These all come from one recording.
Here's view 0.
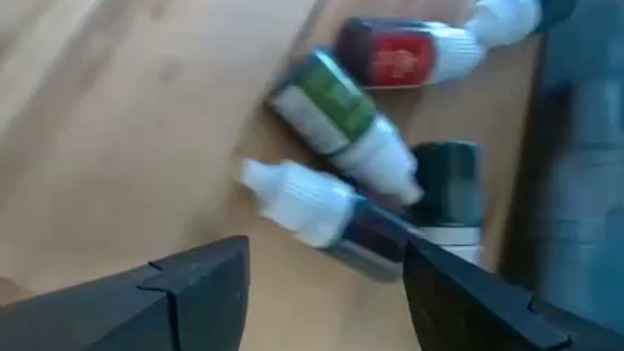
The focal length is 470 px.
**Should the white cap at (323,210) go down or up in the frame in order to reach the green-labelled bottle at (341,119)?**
Up.

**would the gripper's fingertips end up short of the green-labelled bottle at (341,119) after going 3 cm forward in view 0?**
No.

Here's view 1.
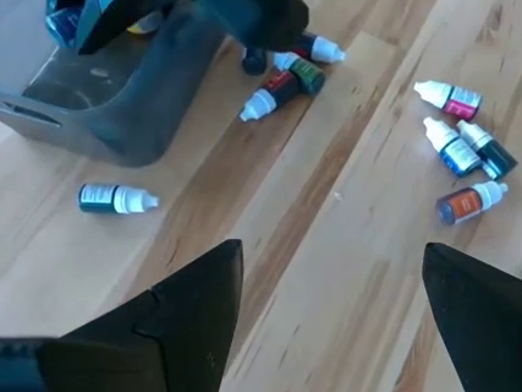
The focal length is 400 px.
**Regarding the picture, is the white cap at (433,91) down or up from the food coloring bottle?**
Up.

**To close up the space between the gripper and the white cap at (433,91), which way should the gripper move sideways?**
Right.

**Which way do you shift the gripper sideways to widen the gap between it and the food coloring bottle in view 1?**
Left.

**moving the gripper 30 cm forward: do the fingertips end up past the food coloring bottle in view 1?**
Yes.

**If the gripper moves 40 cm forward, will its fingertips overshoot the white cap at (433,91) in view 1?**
Yes.

